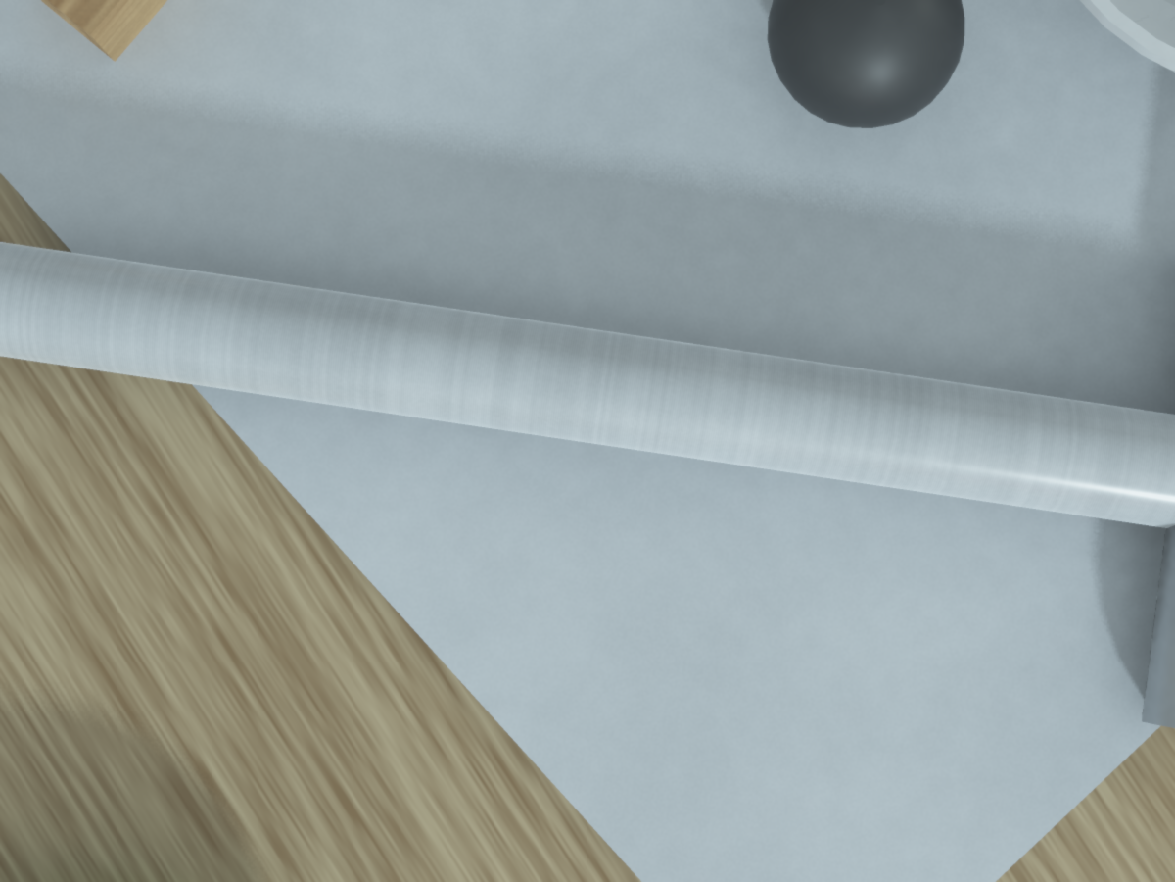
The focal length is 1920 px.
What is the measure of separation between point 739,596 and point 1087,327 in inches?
3.94

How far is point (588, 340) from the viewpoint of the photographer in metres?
0.416

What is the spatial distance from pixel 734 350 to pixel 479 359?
0.186 ft

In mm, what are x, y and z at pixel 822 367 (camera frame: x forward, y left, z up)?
(417, -51, 16)

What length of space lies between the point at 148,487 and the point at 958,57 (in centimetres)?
20.4

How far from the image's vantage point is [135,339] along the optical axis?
0.413 m

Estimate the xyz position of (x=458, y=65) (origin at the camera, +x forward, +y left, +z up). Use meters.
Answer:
(0.442, 0.030, 0.086)

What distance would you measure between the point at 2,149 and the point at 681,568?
182 millimetres

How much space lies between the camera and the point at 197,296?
0.414 m

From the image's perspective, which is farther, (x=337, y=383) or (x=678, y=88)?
(x=678, y=88)

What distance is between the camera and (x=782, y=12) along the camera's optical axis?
16.20 inches

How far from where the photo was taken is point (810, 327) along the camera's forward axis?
43.8cm

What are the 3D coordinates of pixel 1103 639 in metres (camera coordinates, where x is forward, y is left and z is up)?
(0.432, -0.116, -0.045)

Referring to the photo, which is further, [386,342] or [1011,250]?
[1011,250]

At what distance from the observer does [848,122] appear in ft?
1.370

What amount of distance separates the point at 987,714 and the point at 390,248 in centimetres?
17.1

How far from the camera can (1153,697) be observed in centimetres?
41.5

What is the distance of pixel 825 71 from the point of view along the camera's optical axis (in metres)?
0.406

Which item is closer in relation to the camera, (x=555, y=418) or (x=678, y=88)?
(x=555, y=418)

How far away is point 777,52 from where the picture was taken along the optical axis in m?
0.415

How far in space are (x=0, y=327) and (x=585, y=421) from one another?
0.419 ft
